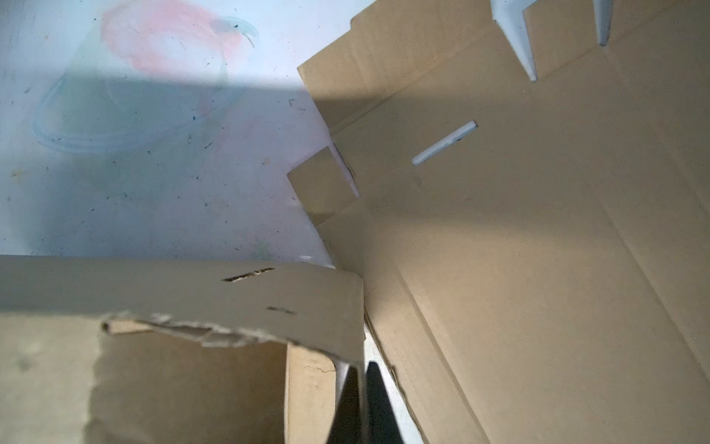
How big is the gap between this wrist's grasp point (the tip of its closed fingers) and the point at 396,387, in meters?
0.139

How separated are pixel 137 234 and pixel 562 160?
0.391 m

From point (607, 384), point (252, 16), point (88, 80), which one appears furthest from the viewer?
point (88, 80)

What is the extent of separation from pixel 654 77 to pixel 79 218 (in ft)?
1.730

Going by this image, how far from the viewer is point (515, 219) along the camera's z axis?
0.647 feet

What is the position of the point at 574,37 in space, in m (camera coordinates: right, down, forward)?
(0.157, -0.135, 0.185)

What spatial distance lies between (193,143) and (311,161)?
125 mm

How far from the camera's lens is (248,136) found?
0.236 m

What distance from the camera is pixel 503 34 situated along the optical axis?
0.200 metres

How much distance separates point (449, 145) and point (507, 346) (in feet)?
0.512

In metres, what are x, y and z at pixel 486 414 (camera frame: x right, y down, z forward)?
(0.099, 0.135, 0.198)

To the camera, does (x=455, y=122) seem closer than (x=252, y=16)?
Yes

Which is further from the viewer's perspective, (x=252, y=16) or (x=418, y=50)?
(x=252, y=16)

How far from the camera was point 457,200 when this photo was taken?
20.4cm

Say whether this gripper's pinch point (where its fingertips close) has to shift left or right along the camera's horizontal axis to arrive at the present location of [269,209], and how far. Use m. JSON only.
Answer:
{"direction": "left", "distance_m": 0.084}

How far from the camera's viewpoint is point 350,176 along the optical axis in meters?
0.217

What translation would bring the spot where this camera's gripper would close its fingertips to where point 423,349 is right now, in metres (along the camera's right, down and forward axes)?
(0.053, 0.039, 0.111)

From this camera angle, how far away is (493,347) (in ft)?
0.650

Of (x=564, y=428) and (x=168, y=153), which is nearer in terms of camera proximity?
(x=564, y=428)

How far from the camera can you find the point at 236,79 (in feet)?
0.786

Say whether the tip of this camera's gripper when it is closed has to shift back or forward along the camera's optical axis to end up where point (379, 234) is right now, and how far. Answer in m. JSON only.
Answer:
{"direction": "forward", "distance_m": 0.118}

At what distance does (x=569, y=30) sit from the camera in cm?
18.2

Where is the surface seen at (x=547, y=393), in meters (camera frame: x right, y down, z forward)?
(0.143, 0.115, 0.192)

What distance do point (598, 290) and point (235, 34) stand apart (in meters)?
0.375

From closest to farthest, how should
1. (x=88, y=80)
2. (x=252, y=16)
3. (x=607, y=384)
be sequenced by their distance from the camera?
(x=607, y=384)
(x=252, y=16)
(x=88, y=80)

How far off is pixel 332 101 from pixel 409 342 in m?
0.197

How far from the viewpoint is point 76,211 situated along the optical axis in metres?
0.266
